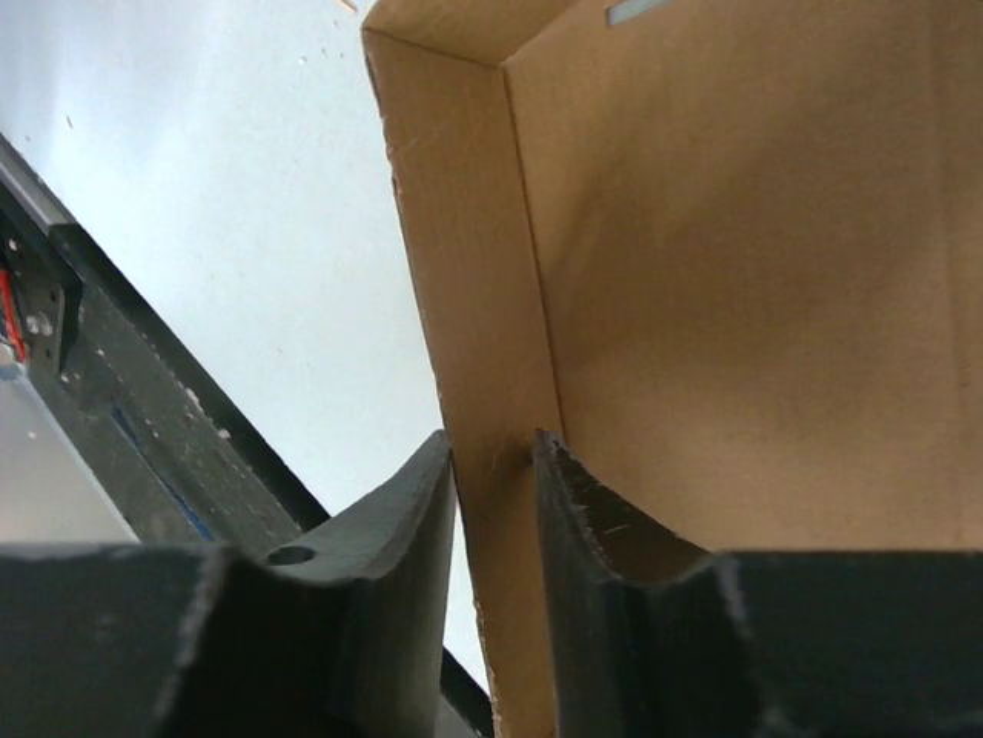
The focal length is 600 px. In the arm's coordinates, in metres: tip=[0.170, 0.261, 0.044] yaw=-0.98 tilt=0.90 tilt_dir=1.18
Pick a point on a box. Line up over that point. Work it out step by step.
Box: pixel (695, 219)
Going straight down, the gripper lands at: (484, 428)
Offset right in the image ≈ 0.041 m
Offset up in the image ≈ 0.051 m
Image right, in the arm's axes = (cos(yaw), sin(yaw)) = (cos(-0.98), sin(-0.98)) = (0.557, -0.830)
Image up, in the arm's axes = (-sin(yaw), cos(yaw)) = (0.830, 0.557)
Move = offset right × image right + offset up × image up = 0.041 × (0.557, -0.830) + 0.051 × (0.830, 0.557) = (0.065, -0.006) m
New position = tip + move = (0.170, 0.261) + (0.065, -0.006) = (0.235, 0.255) m
Distance to move = √(0.065² + (-0.006)²) = 0.065 m
Already lined up (within 0.02 m)? 0.065 ≥ 0.02, so no
